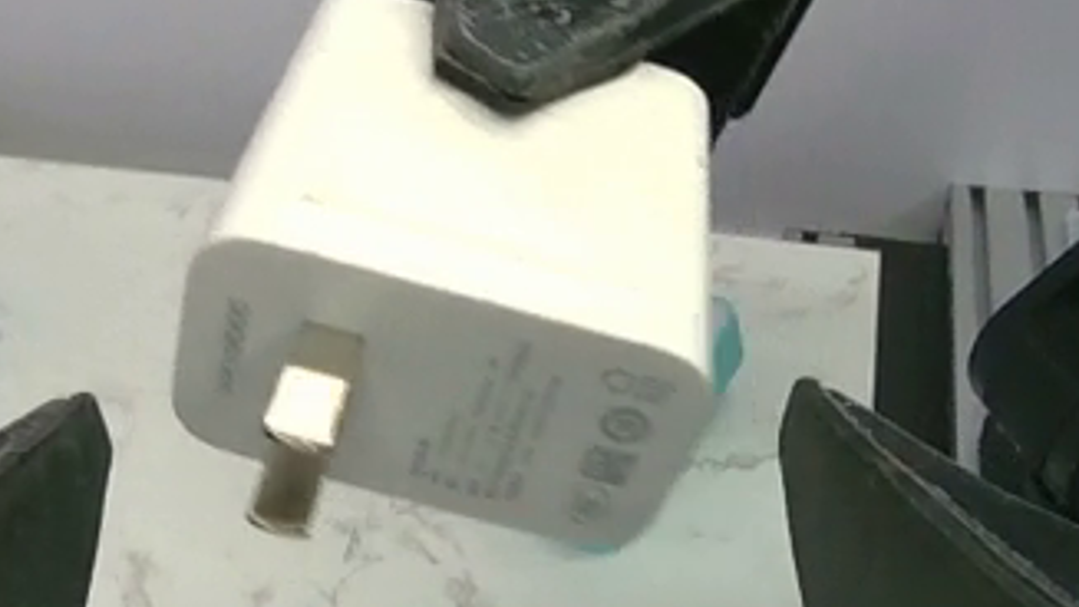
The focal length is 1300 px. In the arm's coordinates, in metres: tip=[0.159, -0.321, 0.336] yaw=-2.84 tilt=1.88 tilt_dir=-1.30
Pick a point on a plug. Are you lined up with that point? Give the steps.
Plug: at (470, 295)
Where the gripper would land if lowered vertically: (440, 426)
Offset right in the picture ≈ 0.006 m
Offset up in the picture ≈ -0.009 m, ignoring height (the point only appears above the landing spot because of the viewpoint)
Picture right, in the arm's axes = (cos(yaw), sin(yaw)) = (cos(-2.84), sin(-2.84)) = (-0.955, -0.297)
Picture up, in the arm's axes = (-sin(yaw), cos(yaw)) = (0.297, -0.955)
Move = offset right × picture right + offset up × picture up = 0.006 × (-0.955, -0.297) + (-0.009) × (0.297, -0.955) = (-0.008, 0.007) m
Target = tip + move = (0.159, -0.321) + (-0.008, 0.007) = (0.151, -0.314) m
Distance to move = √((-0.008)² + 0.007²) = 0.011 m
Lined up (within 0.02 m)? 0.011 < 0.02, so yes
